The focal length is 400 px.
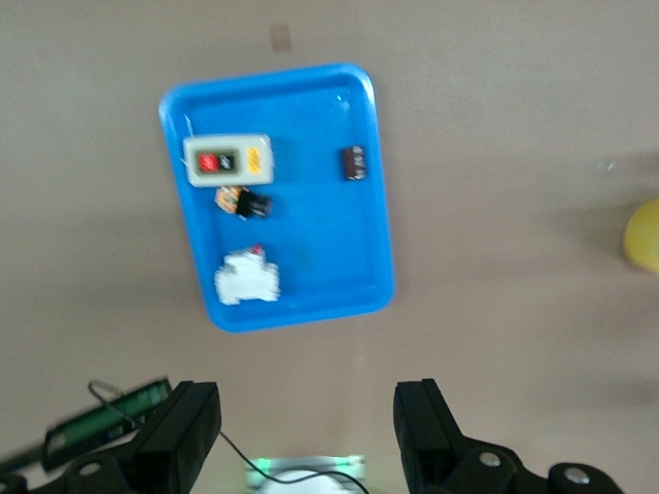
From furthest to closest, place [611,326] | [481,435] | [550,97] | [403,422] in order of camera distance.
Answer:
[481,435], [611,326], [550,97], [403,422]

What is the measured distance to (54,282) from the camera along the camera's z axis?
564 mm

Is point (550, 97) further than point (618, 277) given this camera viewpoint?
No

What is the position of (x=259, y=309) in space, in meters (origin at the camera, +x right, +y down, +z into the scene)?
(-0.105, 0.084, 0.578)

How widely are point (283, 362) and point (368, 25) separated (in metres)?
0.49

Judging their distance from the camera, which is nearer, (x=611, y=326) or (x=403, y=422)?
(x=403, y=422)

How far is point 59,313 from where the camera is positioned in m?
0.58

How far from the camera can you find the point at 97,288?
570mm

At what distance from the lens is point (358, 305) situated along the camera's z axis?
57.0 cm

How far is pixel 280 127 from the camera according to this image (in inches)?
20.57

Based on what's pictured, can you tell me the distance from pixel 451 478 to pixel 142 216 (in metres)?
0.54

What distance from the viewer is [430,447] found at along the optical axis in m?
0.13

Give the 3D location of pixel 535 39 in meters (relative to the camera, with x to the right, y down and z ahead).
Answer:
(0.262, -0.273, 0.510)

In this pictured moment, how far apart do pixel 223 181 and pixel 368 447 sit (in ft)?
1.63

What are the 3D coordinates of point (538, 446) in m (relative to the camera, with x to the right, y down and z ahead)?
(0.360, 0.341, 0.693)

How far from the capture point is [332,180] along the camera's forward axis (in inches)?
21.46

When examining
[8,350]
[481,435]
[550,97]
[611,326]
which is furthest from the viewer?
[481,435]

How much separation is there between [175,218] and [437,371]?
461mm

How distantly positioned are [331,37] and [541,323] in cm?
52.1

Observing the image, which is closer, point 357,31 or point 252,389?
point 357,31

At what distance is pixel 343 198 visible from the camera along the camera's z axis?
553mm

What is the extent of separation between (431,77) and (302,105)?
172 millimetres

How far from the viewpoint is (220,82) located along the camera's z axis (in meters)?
0.48
